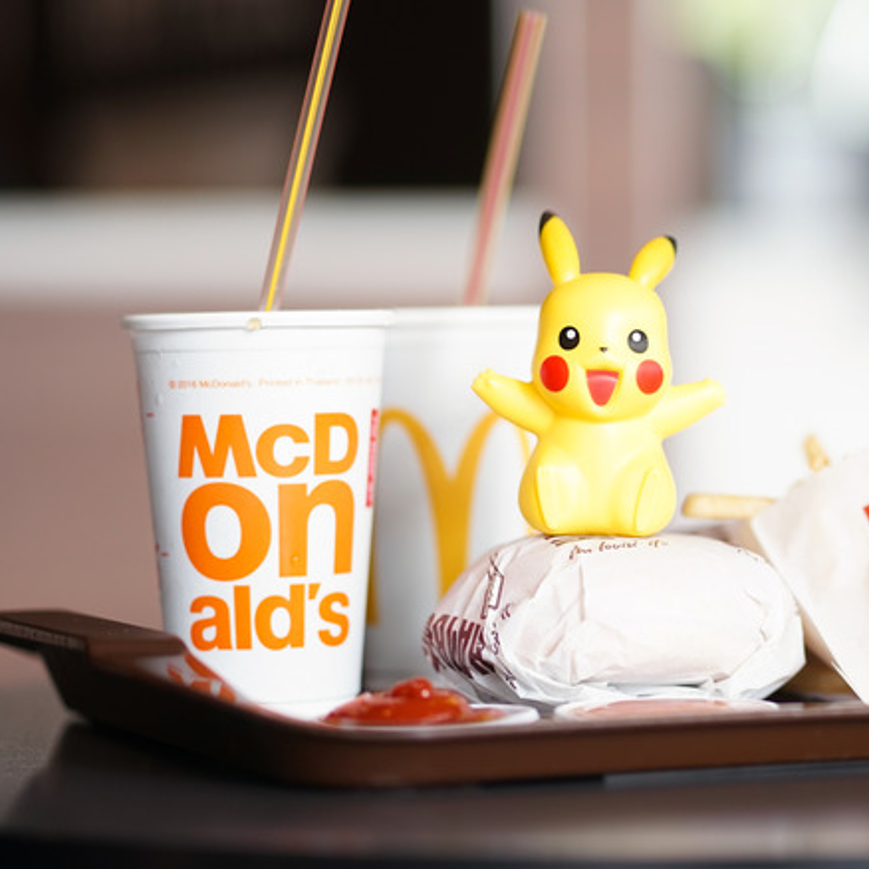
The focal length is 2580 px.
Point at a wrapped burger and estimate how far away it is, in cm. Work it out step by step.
Location: (616, 621)
Opposite edges: (425, 629), (798, 618)
Size in pixels = √((798 − 425)² + (629 − 618)²) = 373 px
Physical size ≈ 10.5 cm
Depth = focal length × physical size / size in pixels = 2580 × 10.5 / 373 = 72.6 cm
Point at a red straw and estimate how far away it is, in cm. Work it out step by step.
Location: (504, 147)
Opposite edges: (473, 304), (532, 12)
Size in pixels = √((532 − 473)² + (304 − 12)²) = 298 px
Physical size ≈ 10.1 cm
Depth = focal length × physical size / size in pixels = 2580 × 10.1 / 298 = 87.4 cm
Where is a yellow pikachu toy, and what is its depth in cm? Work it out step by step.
Location: (600, 395)
Opposite edges: (568, 229), (596, 530)
Size in pixels = √((596 − 568)² + (530 − 229)²) = 302 px
Physical size ≈ 9.0 cm
Depth = focal length × physical size / size in pixels = 2580 × 9.0 / 302 = 76.9 cm
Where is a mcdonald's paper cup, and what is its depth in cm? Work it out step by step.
Location: (262, 491)
Opposite edges: (250, 316), (282, 709)
Size in pixels = √((282 − 250)² + (709 − 316)²) = 394 px
Physical size ≈ 11.5 cm
Depth = focal length × physical size / size in pixels = 2580 × 11.5 / 394 = 75.3 cm
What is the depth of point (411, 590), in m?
0.84
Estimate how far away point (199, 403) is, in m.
0.74
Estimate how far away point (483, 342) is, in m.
0.83
